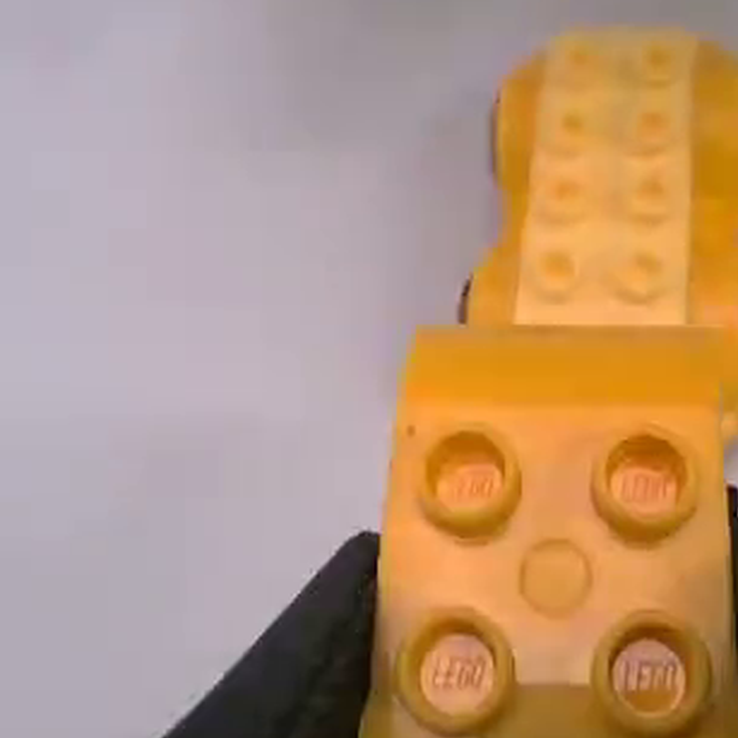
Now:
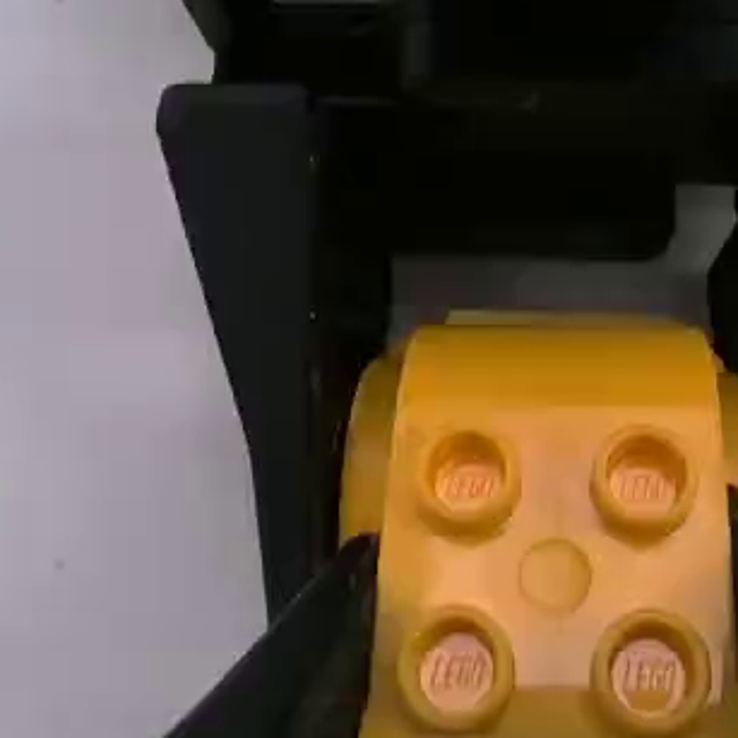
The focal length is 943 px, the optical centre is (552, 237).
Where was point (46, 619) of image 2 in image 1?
[348, 230]
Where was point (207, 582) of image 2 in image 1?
[438, 207]
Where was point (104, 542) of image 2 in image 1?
[374, 190]
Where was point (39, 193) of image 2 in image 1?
out of view
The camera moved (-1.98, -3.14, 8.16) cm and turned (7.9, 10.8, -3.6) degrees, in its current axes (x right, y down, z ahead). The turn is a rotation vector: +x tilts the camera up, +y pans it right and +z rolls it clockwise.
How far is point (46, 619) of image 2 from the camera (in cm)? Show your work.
Same point in image 1: (348, 230)
Lens distortion: small
Without the rotation = (348, 230) rotated by (-7.9, -10.8, 3.6) degrees = (146, 345)
Disparity in y = 345 − 619 = -274 px
Pixels from centre = 345 − 237 = 108 px
Depth = (focal length × move down − pixels from centre × move ahead) ÷ disparity = (943 × (-3.14) − 108 × 8.16) ÷ (-274) = (-2961.02 − 881.28) ÷ (-274) = -3842.3 ÷ (-274) = 14.0 cm
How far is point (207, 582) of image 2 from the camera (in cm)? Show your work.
Same point in image 1: (438, 207)
Lens distortion: small
Without the rotation = (438, 207) rotated by (-7.9, -10.8, 3.6) degrees = (248, 326)
Disparity in y = 326 − 582 = -256 px
Pixels from centre = 326 − 237 = 89 px
Depth = (focal length × move down − pixels from centre × move ahead) ÷ disparity = (943 × (-3.14) − 89 × 8.16) ÷ (-256) = (-2961.02 − 726.24) ÷ (-256) = -3687.26 ÷ (-256) = 14.4 cm
